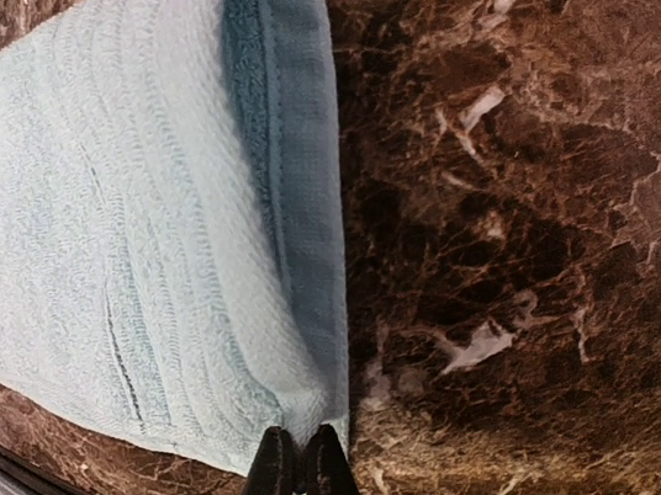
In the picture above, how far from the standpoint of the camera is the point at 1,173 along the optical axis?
11.8cm

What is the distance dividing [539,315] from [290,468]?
0.210 feet

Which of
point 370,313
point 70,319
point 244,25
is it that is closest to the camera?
point 244,25

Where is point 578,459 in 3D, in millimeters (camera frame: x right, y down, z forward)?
(71, 60, 95)

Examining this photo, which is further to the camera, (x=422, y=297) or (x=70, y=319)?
(x=70, y=319)

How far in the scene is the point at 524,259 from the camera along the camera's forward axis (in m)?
0.086

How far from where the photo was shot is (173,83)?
8.1 cm

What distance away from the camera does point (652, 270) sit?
0.077m

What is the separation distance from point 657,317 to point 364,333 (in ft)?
0.242

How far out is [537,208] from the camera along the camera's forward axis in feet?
0.271

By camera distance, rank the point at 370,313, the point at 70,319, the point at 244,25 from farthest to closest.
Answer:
the point at 70,319 > the point at 370,313 > the point at 244,25

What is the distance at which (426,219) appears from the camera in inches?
3.58

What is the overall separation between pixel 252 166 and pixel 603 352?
0.092m

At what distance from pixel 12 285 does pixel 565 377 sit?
19.0cm

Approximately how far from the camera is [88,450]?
0.577 feet

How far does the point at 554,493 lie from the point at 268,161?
4.87 inches

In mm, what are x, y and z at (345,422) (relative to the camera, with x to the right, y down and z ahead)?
(5, 49, 111)

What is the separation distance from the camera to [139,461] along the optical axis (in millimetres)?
159

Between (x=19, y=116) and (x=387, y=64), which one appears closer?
(x=387, y=64)

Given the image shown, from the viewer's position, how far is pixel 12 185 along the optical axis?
11.7 centimetres

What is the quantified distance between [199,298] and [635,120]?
4.22 inches

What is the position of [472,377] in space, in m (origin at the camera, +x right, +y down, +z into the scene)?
(0.036, 0.032, 0.098)

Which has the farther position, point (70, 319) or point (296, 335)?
point (70, 319)
